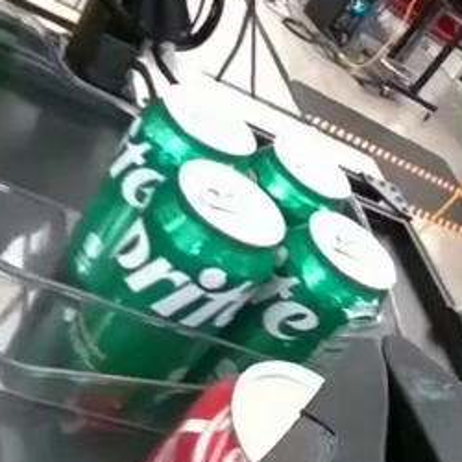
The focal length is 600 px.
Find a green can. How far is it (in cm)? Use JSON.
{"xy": [180, 132], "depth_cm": 29.4}
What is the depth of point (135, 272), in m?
0.262
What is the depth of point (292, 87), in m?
3.332
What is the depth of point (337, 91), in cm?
382.6
